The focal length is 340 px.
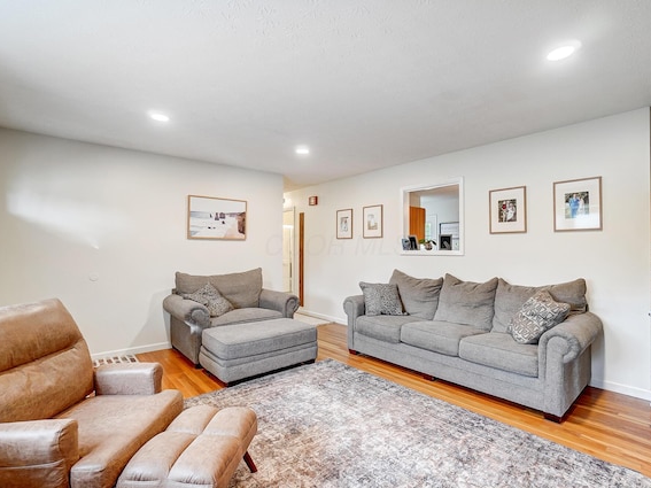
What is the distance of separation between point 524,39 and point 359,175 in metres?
3.66

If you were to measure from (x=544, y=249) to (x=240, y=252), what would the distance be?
3.94m

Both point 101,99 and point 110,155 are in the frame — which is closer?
point 101,99

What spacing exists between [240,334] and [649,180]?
390 centimetres

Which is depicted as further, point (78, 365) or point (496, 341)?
point (496, 341)

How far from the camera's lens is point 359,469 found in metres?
1.97

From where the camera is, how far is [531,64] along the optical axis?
2213mm

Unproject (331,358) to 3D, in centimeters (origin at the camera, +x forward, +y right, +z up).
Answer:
(397, 7, -135)

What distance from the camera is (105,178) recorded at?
4124 mm

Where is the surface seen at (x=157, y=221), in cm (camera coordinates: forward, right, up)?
(445, -216, 29)

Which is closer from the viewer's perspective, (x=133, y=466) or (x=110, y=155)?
(x=133, y=466)

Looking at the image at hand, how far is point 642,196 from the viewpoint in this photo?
2.81 meters

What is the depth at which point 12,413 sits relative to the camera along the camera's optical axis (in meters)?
1.56

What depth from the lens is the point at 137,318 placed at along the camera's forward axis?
14.0 ft

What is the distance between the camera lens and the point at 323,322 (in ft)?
19.5

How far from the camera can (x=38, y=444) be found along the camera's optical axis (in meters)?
1.34

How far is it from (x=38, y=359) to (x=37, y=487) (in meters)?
0.74

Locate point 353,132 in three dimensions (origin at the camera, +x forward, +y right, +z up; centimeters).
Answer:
(356, 30, 118)

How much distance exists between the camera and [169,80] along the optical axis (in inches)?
99.6

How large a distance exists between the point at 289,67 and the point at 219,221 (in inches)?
120

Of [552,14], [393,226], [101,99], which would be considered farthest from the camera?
[393,226]

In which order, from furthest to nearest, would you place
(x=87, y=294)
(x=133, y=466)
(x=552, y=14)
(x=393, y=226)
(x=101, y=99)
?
(x=393, y=226) > (x=87, y=294) > (x=101, y=99) > (x=552, y=14) > (x=133, y=466)

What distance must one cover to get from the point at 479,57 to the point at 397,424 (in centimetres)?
259
